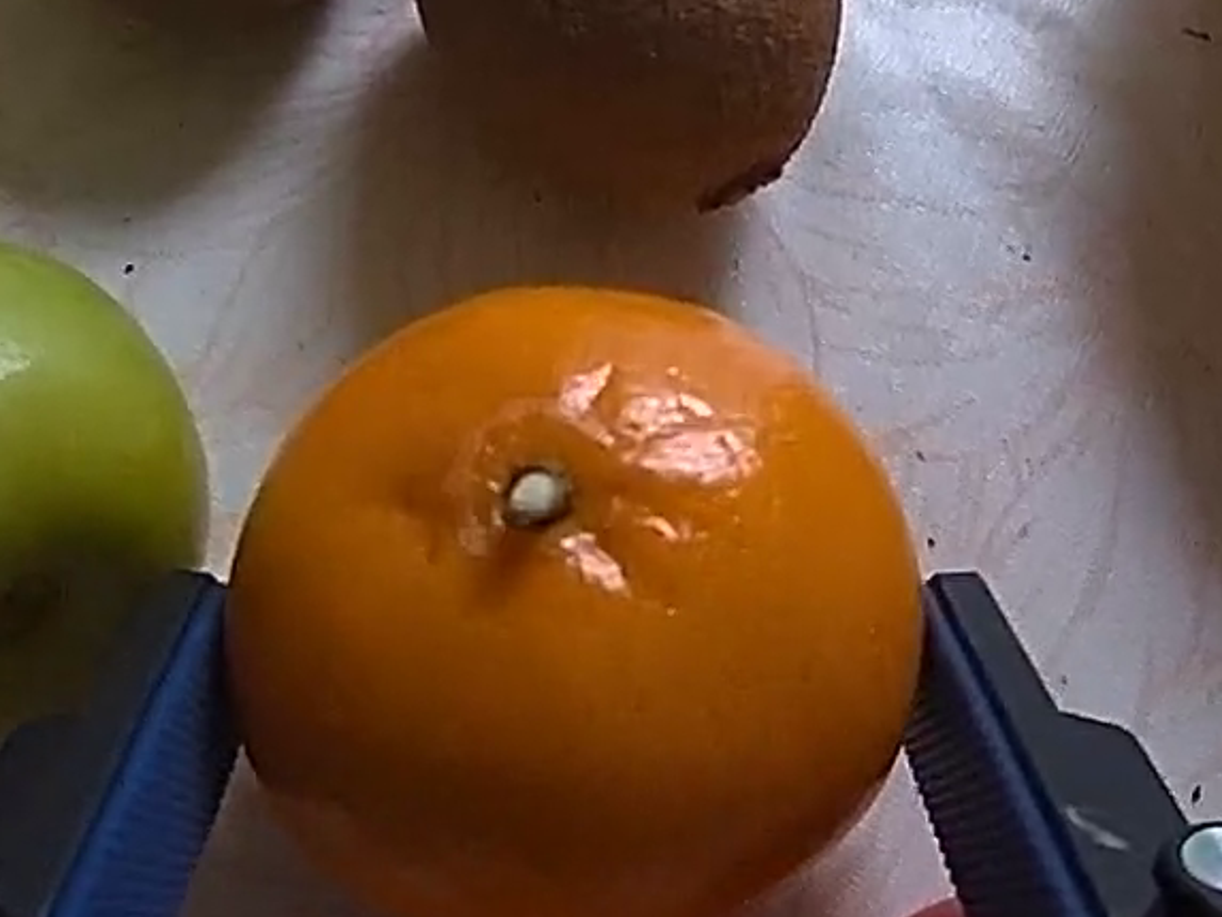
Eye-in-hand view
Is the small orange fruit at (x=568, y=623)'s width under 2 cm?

No.

